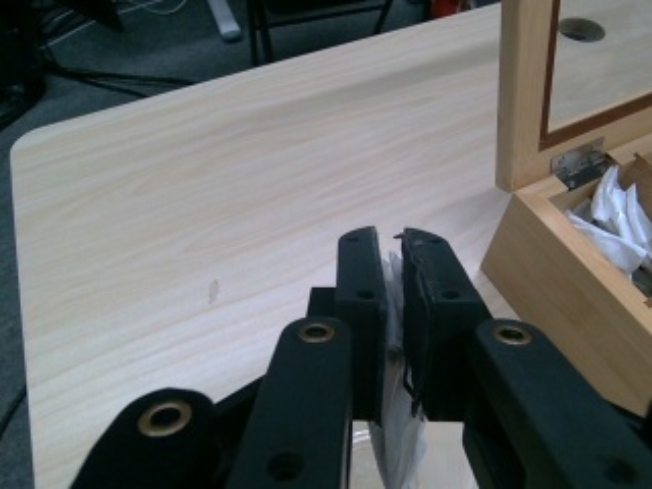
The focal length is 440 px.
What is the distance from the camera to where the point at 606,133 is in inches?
9.31

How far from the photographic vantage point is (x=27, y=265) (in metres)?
0.308

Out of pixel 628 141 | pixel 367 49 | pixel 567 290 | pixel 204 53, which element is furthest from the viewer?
pixel 204 53

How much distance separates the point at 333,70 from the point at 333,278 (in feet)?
0.770

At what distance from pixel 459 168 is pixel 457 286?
27.9cm

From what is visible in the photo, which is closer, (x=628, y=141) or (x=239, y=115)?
(x=628, y=141)

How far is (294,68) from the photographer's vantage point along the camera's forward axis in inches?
17.00

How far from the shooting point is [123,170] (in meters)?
0.357

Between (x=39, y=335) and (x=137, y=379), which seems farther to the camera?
(x=39, y=335)

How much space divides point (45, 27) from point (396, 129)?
1.908m

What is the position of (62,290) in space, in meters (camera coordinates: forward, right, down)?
(0.295, -0.170, 0.030)

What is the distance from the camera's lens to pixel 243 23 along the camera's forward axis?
169.1 cm

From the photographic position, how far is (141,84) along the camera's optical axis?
1498mm

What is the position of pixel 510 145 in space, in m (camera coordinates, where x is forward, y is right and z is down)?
(0.218, 0.093, -0.050)

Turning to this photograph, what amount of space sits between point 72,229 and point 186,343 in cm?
13.3

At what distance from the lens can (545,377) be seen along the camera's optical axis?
6.1 centimetres

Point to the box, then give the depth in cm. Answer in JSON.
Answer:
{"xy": [581, 296], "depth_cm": 20.8}

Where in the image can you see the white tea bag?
[394, 280]

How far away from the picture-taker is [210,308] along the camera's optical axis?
280 mm
